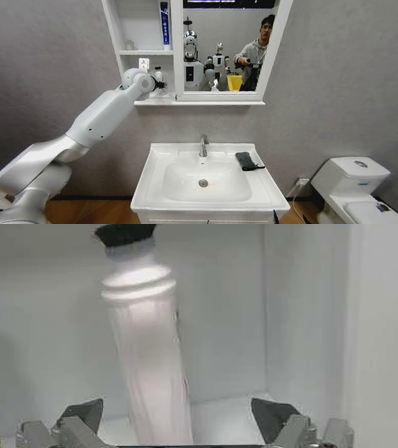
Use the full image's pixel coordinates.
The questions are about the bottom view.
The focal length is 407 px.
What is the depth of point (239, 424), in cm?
27.8
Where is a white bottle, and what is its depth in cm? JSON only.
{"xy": [144, 344], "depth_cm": 20.8}
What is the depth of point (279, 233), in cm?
24.7
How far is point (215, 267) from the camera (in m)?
0.282
